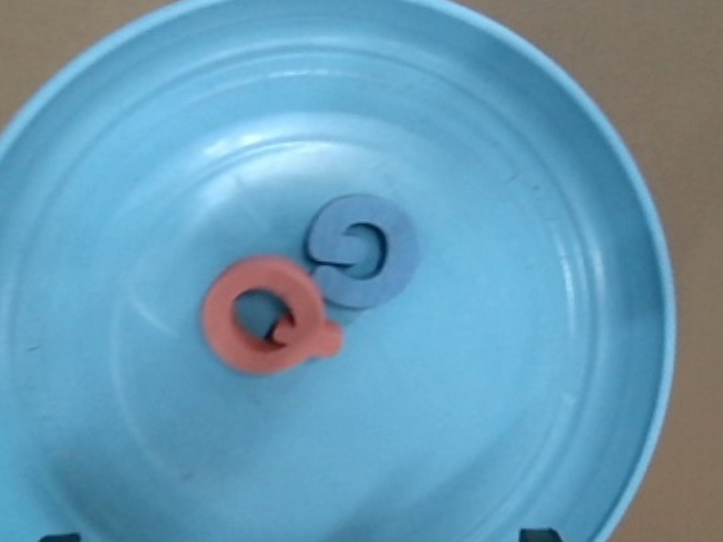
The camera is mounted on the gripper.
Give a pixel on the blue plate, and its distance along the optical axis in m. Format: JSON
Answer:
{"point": [98, 197], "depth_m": 0.196}
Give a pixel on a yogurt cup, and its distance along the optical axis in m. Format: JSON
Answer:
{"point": null, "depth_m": null}
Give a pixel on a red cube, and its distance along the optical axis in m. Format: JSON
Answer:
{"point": null, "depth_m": null}
